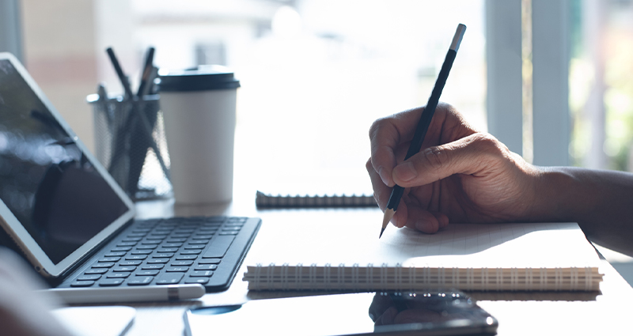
Question: What would you say the width of the black pencil at (424, 122) is?
Answer: 6 mm.

Question: The white paper coffee cup is how far from the camera?
1) 402 mm
2) 235 mm
3) 687 mm
4) 1174 mm
Answer: 3

Question: In the real world, how long is the white paper coffee cup?
1) 116 mm
2) 71 mm
3) 191 mm
Answer: 1

Question: the spiral notebook at (437, 261) vs the black pencil at (424, 122), which is further away
1) the spiral notebook
2) the black pencil
Answer: 2

